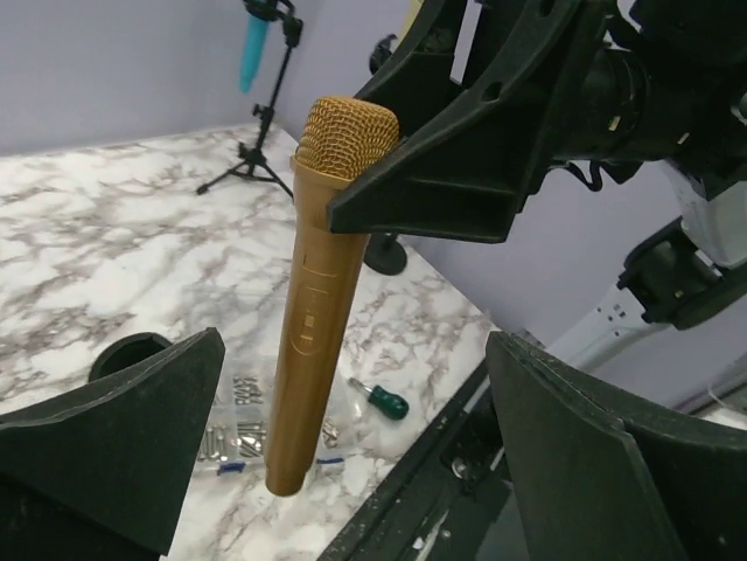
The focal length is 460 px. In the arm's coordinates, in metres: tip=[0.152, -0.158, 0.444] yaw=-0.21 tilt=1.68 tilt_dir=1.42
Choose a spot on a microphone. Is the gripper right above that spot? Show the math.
Microphone: pixel (315, 304)
Where the gripper would land: below the image
Error right in the image ~ -0.003 m
Error up in the image ~ 0.062 m
Image right, in the arm's axes = (cos(yaw), sin(yaw)) = (cos(-0.21), sin(-0.21)) = (0.978, -0.208)
Image up, in the arm's axes = (-sin(yaw), cos(yaw)) = (0.208, 0.978)
Move = error right * image right + error up * image up = -0.003 * (0.978, -0.208) + 0.062 * (0.208, 0.978) = (0.010, 0.061) m
New position = tip + move = (0.152, -0.158) + (0.010, 0.061) = (0.162, -0.097) m
Length of the move = sqrt(0.010**2 + 0.061**2) = 0.062 m
Lined up (within 0.02 m)? 0.062 >= 0.02, so no
